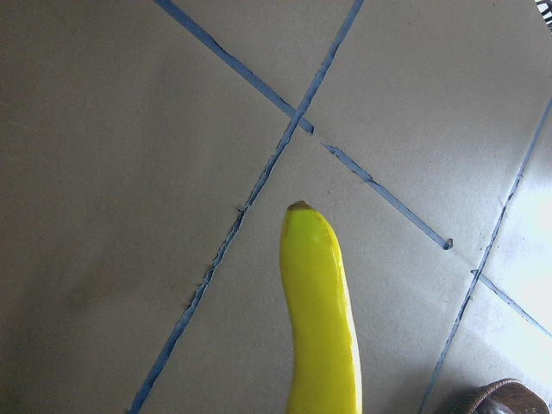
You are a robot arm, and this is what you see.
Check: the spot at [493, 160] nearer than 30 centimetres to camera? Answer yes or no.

no

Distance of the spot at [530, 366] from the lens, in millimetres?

About 722 millimetres from the camera.

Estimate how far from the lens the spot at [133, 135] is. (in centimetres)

About 33.0 centimetres from the camera.

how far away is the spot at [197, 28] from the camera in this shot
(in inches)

It's about 13.7 inches away.

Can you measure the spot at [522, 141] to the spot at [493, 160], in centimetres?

Roughly 8.2 centimetres in a straight line.

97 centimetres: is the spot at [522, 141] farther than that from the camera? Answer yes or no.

no

